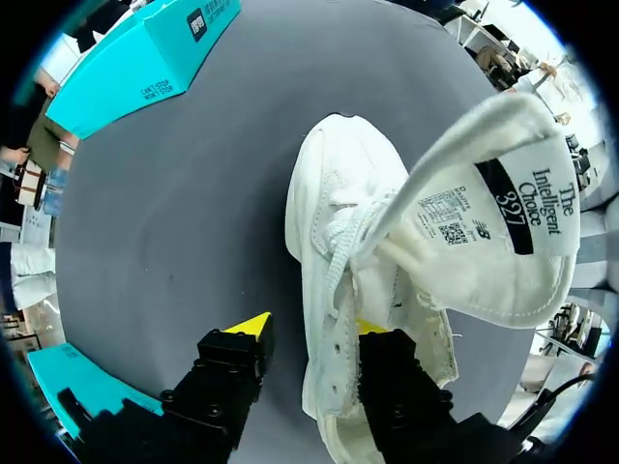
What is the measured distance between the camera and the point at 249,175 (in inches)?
7.03

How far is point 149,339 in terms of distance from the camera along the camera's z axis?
0.15 metres

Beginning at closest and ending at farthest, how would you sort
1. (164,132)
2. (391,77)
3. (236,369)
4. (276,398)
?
(236,369), (276,398), (164,132), (391,77)

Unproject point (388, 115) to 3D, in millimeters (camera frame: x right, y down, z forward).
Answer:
(94, -142, 196)

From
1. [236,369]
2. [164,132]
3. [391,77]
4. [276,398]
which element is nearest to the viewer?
[236,369]

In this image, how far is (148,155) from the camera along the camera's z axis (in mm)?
176

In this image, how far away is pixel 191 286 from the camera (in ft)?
0.54

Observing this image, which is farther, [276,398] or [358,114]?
[358,114]

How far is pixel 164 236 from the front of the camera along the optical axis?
0.17 meters

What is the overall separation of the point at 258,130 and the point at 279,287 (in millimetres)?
155

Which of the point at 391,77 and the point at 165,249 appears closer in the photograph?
the point at 165,249

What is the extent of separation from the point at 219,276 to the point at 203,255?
0.02m

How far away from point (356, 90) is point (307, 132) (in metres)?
0.10

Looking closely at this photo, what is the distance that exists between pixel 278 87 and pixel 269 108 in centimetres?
3.8

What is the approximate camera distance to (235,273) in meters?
0.17

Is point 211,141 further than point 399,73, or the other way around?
point 399,73

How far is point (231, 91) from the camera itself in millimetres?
190

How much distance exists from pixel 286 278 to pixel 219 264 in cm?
6.2

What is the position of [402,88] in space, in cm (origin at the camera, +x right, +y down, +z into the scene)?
(13.1, -20.6, 20.5)

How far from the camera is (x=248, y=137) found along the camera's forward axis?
18.3 centimetres

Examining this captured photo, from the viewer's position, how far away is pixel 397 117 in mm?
197

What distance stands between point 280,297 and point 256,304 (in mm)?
22

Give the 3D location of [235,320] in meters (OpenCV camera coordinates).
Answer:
(-0.064, 0.074, 0.163)
